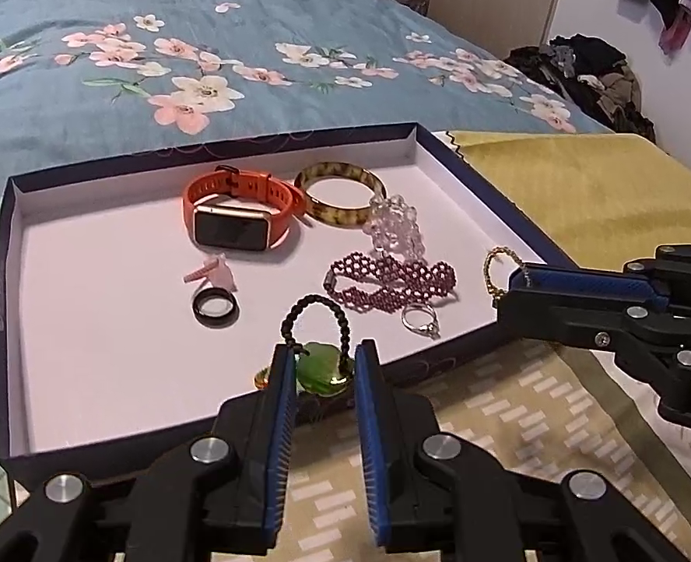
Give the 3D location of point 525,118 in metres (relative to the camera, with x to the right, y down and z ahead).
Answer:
(0.296, -0.257, 0.710)

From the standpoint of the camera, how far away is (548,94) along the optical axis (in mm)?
836

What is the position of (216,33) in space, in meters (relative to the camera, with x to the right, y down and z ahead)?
(-0.243, -0.468, 0.801)

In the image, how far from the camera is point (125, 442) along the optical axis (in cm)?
14.6

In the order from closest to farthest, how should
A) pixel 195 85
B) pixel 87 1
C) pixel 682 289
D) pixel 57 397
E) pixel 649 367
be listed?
pixel 649 367, pixel 682 289, pixel 57 397, pixel 195 85, pixel 87 1

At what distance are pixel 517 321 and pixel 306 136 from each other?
213 mm

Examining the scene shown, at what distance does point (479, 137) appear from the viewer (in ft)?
1.337

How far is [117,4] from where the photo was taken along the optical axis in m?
0.766

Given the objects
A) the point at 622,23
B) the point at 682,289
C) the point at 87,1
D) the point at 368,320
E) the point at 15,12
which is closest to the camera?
the point at 682,289

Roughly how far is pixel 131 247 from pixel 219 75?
434mm

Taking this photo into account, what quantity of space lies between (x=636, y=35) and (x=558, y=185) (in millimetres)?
1563

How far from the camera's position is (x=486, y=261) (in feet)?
0.962

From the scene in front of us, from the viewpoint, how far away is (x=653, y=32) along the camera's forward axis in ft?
4.284

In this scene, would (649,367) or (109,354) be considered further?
(109,354)

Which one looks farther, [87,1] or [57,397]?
[87,1]

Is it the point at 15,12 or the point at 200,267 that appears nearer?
the point at 200,267

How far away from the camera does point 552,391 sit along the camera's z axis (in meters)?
0.228

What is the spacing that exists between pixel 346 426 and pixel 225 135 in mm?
375

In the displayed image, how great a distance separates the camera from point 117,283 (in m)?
0.231

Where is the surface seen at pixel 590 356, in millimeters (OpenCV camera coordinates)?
(140, 46, 248)

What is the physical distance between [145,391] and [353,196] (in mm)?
190

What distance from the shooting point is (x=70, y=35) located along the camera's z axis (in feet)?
1.952

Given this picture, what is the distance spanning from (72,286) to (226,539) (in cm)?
20.1
